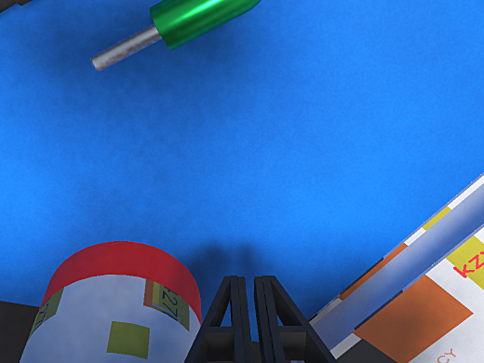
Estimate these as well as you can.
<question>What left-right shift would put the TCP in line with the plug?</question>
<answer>left by 1.2 centimeters</answer>
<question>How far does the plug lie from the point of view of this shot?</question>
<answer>10.8 centimeters</answer>
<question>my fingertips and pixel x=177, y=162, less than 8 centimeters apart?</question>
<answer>yes</answer>
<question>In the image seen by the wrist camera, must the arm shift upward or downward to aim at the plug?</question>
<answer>up</answer>
